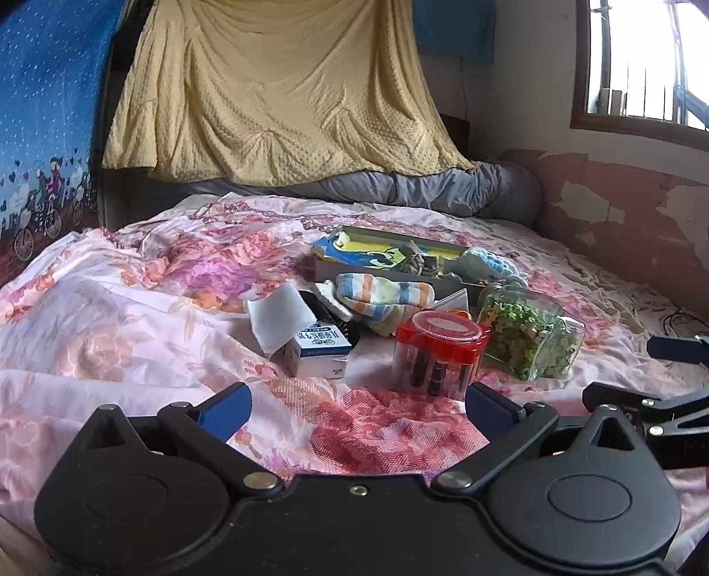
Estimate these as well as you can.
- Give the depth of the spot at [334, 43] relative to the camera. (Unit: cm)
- 127 cm
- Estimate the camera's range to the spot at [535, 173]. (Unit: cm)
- 139 cm
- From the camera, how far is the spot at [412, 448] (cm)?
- 22 cm
